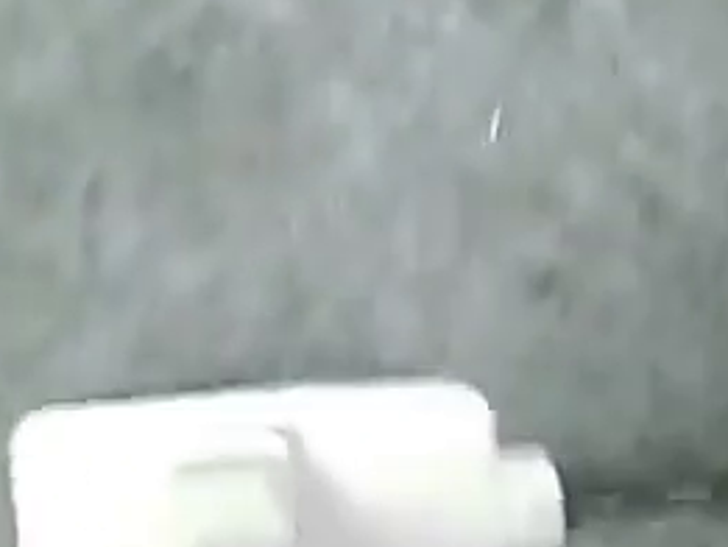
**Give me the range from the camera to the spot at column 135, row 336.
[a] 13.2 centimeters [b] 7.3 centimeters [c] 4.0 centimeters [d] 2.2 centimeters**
[a] 13.2 centimeters

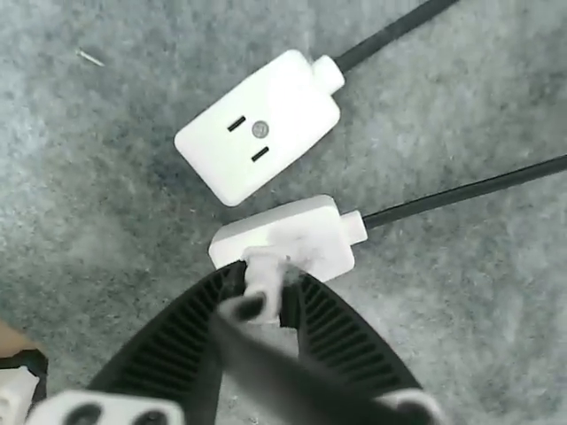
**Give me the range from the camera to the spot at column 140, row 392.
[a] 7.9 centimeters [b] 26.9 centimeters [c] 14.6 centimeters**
[a] 7.9 centimeters

